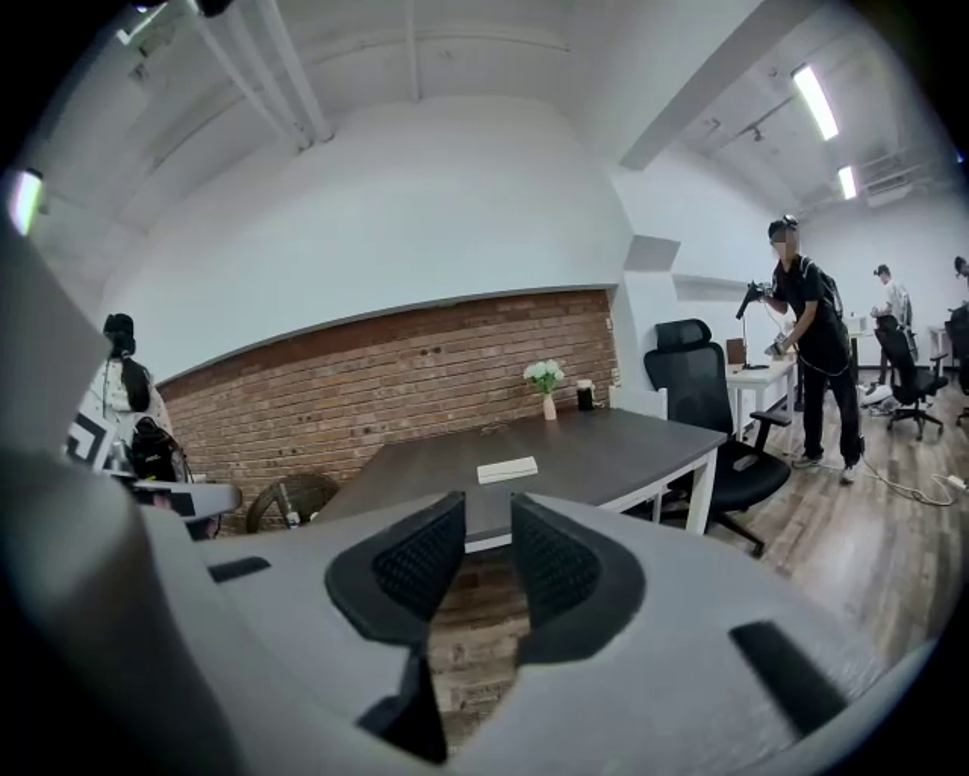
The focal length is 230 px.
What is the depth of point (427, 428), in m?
1.164
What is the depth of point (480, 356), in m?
1.193
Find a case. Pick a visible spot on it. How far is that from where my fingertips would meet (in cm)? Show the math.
Where the fingertips would meet: at (473, 487), depth ≈ 10.7 cm
Case: at (506, 469), depth ≈ 60.4 cm
Ahead = object depth − fingertip depth = 60.4 − 10.7 = 49.7 cm
Right of the fingertips ≈ 6.0 cm
Down from the fingertips ≈ 19.2 cm
Distance = √(ahead² + right² + down²) = √(49.7² + 6.0² + 19.2²) = 53.6 cm
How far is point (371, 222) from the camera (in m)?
0.964
